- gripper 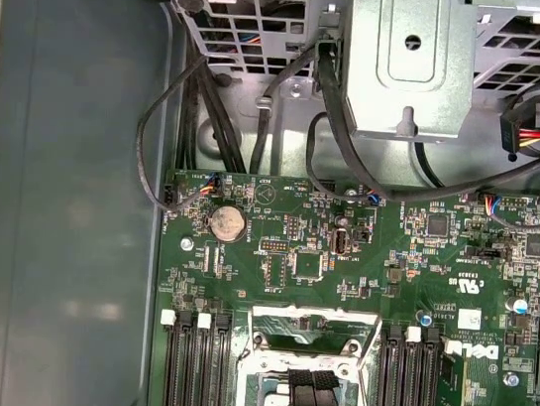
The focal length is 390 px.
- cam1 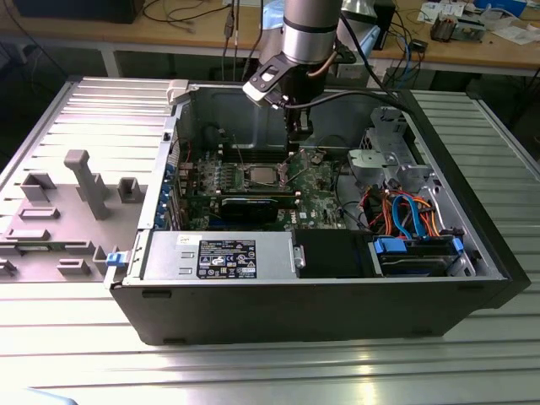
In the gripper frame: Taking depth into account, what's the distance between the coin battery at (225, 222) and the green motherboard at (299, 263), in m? 0.050 m.
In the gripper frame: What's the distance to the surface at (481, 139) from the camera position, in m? 0.242 m.
